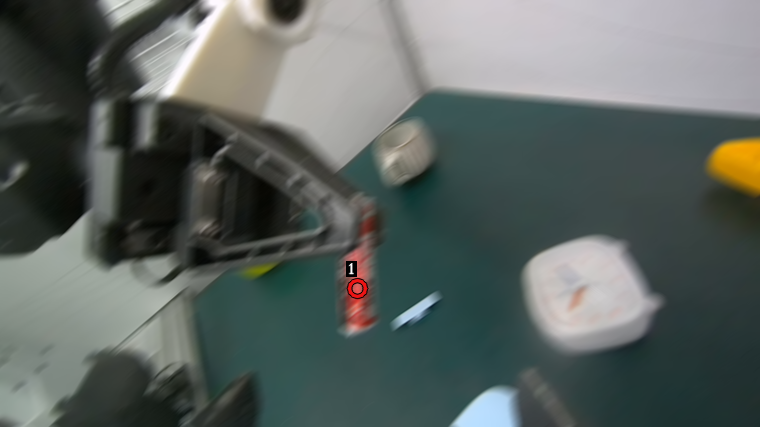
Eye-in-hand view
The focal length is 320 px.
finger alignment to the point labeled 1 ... 0.9 centimeters left / 0.6 centimeters up.
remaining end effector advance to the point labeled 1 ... 3.8 centimeters.
